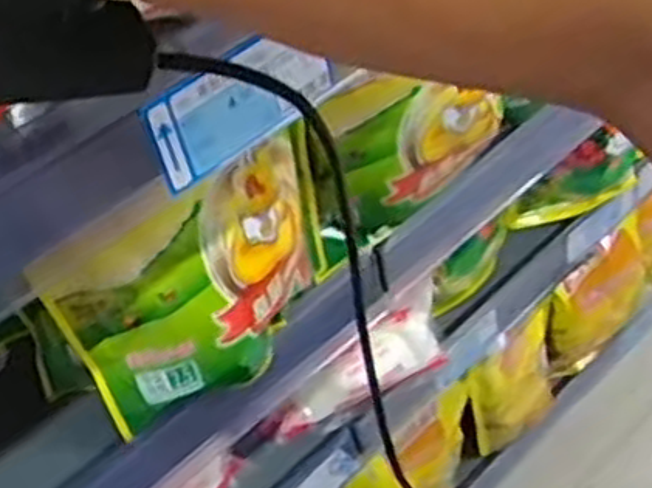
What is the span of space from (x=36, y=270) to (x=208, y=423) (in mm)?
309

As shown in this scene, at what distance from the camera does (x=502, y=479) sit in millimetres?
1202

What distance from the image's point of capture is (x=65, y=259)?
0.411m

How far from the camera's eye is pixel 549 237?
89.3 centimetres

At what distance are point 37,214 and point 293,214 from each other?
0.279m

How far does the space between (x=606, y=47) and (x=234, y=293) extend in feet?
0.886

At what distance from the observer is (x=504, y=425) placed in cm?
98.0

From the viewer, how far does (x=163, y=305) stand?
438 millimetres

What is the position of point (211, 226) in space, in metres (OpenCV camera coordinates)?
(-0.053, -0.008, 0.446)

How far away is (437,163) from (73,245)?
0.757ft

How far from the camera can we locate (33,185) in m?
0.682

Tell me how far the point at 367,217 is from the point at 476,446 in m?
0.516

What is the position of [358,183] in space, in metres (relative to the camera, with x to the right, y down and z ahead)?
(0.017, -0.033, 0.545)

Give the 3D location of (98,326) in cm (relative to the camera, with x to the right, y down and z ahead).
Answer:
(-10.3, 3.7, 43.5)

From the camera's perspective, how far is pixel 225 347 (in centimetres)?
46.7

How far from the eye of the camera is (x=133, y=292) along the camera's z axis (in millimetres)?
429

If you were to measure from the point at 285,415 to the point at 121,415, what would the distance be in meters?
0.276

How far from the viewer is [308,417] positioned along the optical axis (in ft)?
2.408
